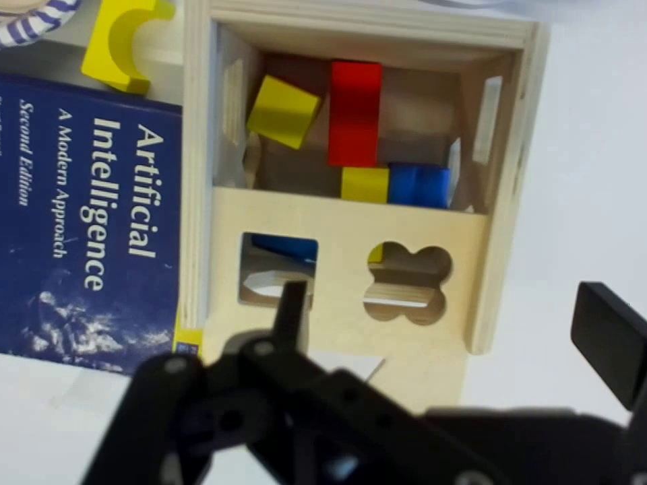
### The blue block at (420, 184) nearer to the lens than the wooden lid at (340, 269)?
Nope.

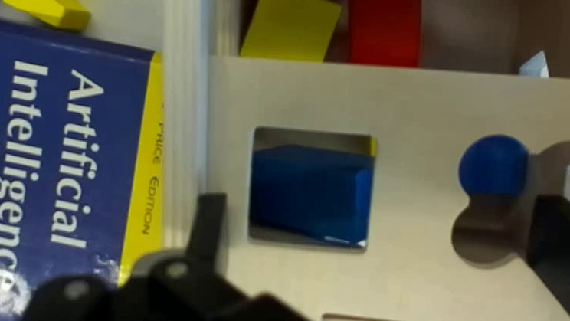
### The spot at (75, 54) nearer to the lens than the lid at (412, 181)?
Nope.

